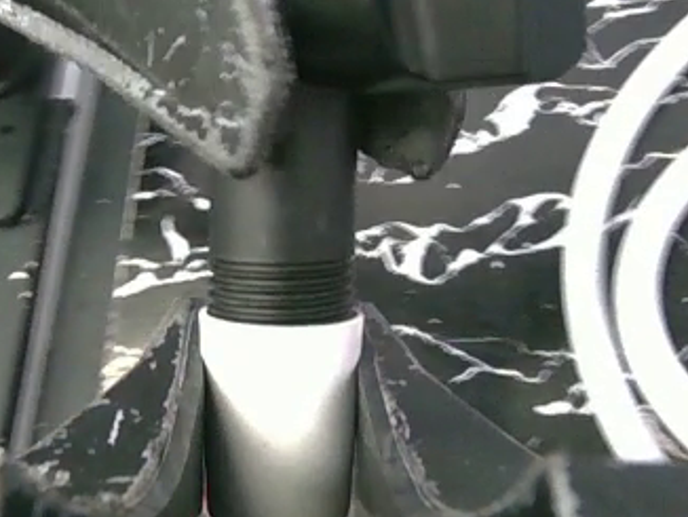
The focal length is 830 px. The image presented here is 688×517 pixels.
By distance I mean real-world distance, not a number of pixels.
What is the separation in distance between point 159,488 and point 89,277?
0.306 meters

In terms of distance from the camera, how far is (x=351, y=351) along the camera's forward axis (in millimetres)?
112

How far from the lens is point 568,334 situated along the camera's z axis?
0.315 meters

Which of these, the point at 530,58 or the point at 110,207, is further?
the point at 110,207

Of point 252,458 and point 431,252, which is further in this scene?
point 431,252

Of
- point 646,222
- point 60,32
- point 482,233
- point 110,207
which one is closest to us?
point 60,32

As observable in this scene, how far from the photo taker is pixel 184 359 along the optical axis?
112 millimetres

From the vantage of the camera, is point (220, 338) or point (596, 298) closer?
point (220, 338)

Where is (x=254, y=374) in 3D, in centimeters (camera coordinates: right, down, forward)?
(-1.2, 1.5, 10.7)

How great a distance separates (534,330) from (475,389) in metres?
0.032

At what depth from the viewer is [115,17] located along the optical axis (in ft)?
0.344

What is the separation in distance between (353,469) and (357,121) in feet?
0.156

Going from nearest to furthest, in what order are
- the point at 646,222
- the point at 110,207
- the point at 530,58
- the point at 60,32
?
the point at 530,58 < the point at 60,32 < the point at 646,222 < the point at 110,207

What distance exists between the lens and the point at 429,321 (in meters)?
0.327

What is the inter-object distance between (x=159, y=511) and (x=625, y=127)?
0.296m

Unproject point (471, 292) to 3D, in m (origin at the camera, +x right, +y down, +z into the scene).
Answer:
(0.050, 0.013, 0.329)

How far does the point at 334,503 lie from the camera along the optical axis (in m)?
0.112

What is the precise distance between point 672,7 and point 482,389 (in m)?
0.190

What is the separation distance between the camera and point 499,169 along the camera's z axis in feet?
1.141

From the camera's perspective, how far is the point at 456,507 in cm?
6.5

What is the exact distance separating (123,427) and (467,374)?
0.785 feet

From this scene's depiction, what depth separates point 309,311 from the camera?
10.7 centimetres

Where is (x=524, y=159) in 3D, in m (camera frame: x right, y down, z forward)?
(0.075, -0.042, 0.347)
